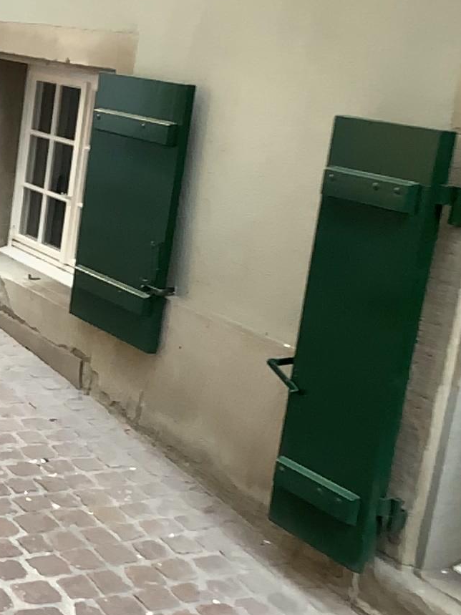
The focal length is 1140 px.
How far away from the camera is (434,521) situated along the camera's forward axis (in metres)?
2.73

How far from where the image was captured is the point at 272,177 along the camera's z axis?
316 centimetres

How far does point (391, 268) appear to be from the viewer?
259cm

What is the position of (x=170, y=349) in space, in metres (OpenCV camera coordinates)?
(-0.18, 0.13, 3.53)

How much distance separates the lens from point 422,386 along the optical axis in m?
2.67

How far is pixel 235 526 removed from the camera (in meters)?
3.12

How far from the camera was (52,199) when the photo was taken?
4.58 metres

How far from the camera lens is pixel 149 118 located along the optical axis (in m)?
3.50

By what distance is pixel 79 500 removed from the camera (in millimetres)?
3107

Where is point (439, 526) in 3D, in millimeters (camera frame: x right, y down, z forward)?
(489, 516, 2738)

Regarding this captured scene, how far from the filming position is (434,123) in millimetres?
2695
